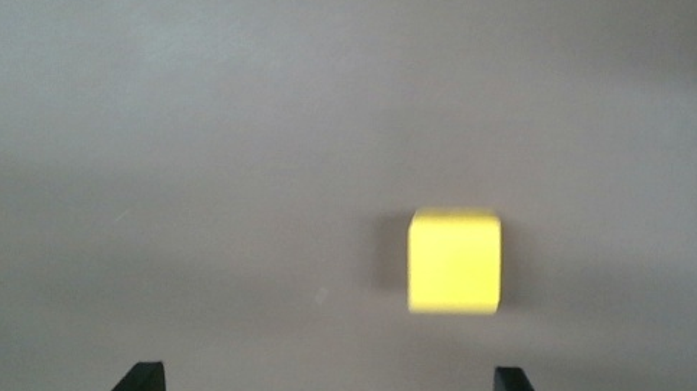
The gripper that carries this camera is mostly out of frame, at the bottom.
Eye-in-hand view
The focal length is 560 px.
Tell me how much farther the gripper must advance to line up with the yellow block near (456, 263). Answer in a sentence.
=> The approach-axis offset between the TCP and the yellow block near (456, 263) is 139 mm.
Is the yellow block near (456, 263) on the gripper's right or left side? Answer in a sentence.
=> To bring the tool in line with the yellow block near (456, 263), nudge it right.
